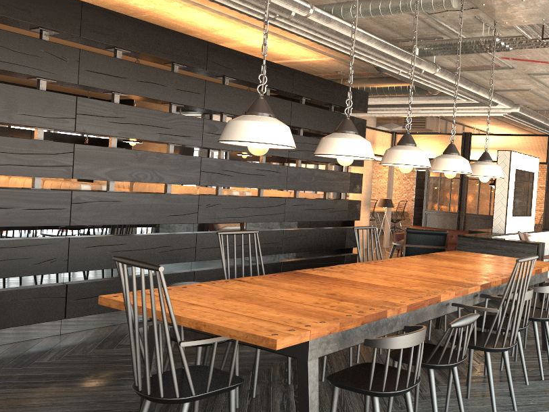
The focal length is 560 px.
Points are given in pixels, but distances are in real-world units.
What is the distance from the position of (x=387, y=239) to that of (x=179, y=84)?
8216mm

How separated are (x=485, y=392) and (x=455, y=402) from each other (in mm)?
310

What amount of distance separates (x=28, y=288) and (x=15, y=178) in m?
1.72

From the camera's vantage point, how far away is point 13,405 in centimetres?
382

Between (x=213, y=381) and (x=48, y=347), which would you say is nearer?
(x=213, y=381)

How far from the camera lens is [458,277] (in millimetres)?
3835

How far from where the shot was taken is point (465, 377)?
4050 mm

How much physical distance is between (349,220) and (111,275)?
10.9ft

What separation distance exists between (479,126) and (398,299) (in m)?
11.2

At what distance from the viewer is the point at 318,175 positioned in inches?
291

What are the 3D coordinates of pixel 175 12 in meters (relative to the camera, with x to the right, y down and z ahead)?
(-0.99, -2.05, 6.55)

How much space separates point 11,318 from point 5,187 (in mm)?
1000

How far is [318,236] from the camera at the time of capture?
24.6ft

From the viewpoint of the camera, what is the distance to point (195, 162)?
20.0ft

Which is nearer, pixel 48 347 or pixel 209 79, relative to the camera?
pixel 48 347

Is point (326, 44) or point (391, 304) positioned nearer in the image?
point (391, 304)

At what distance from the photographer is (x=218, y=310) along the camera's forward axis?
273 cm

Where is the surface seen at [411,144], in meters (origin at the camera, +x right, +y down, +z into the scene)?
(0.90, -0.42, 3.73)

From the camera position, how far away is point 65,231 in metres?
5.37

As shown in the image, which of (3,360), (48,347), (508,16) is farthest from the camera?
(48,347)

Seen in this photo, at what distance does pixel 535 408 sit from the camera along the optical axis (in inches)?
134

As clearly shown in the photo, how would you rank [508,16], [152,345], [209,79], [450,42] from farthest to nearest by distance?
[209,79] > [450,42] > [508,16] > [152,345]

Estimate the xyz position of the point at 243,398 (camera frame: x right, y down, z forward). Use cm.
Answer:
(-18, 122, 380)
